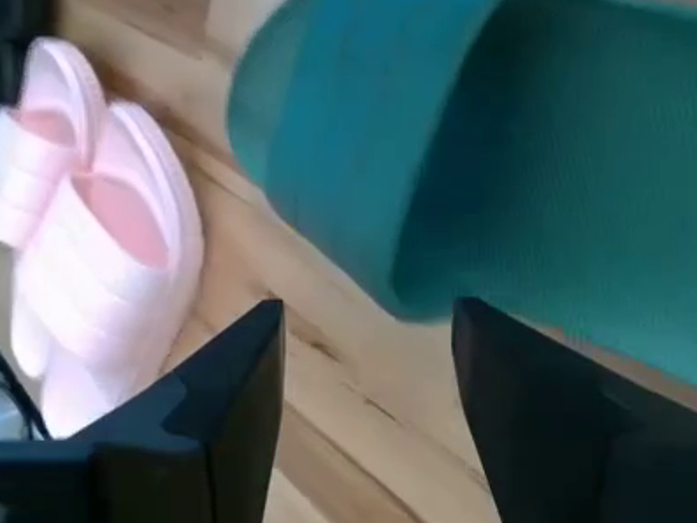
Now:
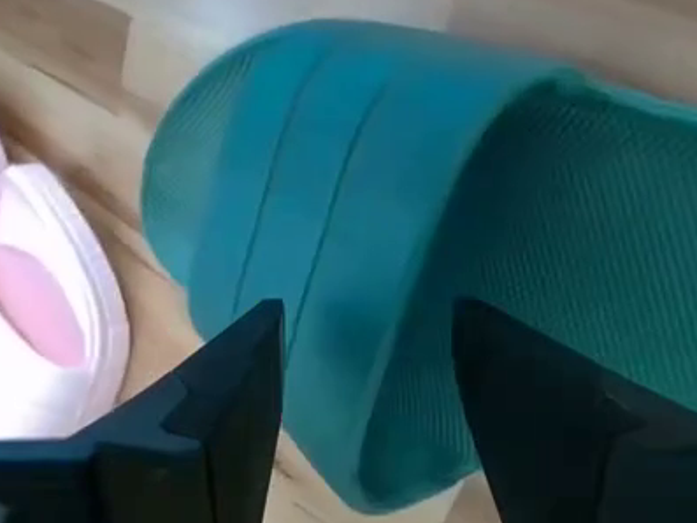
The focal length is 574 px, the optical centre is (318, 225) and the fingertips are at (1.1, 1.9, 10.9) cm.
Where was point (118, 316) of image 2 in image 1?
[196, 229]
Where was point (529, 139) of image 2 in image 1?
[532, 32]
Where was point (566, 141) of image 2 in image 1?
[565, 33]
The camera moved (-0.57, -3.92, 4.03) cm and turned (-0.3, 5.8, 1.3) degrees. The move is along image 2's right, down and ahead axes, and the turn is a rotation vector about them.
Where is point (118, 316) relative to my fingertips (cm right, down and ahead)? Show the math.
In image 1: (196, 229)
Lens distortion: small
With the camera's turn undone = (196, 229) rotated by (0.3, -5.8, -1.3) degrees = (134, 230)
Parallax in y = 230 − 316 = -86 px
Pixels from centre = 230 − 225 = 5 px
Depth = (focal length × move down − pixels from centre × move ahead) / parallax = (574 × (-3.92) − 5 × 4.03) / (-86) = (-2250.08 − 20.15) / (-86) = -2270.23 / (-86) = 26.4 cm
Right of the camera = (x − centre x) × depth / focal length = (118 − 318) × 26.4 / 574 = -9.2 cm
Down from the camera = (y − centre y) × depth / focal length = (316 − 225) × 26.4 / 574 = 4.2 cm
From the fingertips = (right, down, depth) − fingertips = (-9.2, 4.2, 26.4) − (1.1, 1.9, 10.9) = (-10.3, 2.3, 15.5) cm
Would the fingertips close on that exact spot? no
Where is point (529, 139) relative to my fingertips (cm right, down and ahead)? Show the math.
In image 1: (532, 32)
Lens distortion: small
With the camera's turn undone = (532, 32) rotated by (0.3, -5.8, -1.3) degrees = (464, 31)
Parallax in y = 31 − 139 = -108 px
Pixels from centre = 31 − 225 = -194 px
Depth = (focal length × move down − pixels from centre × move ahead) / parallax = (574 × (-3.92) − (-194) × 4.03) / (-108) = (-2250.08 − (-781.82)) / (-108) = -1468.26 / (-108) = 13.6 cm
Right of the camera = (x − centre x) × depth / focal length = (529 − 318) × 13.6 / 574 = 5.0 cm
Down from the camera = (y − centre y) × depth / focal length = (139 − 225) × 13.6 / 574 = -2.0 cm
From the fingertips = (right, down, depth) − fingertips = (5.0, -2.0, 13.6) − (1.1, 1.9, 10.9) = (3.9, -3.9, 2.7) cm
Would the fingertips close on that exact spot? no
